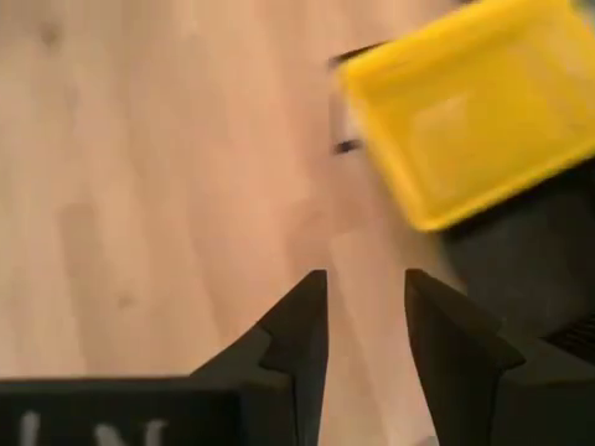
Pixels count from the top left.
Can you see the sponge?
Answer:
no
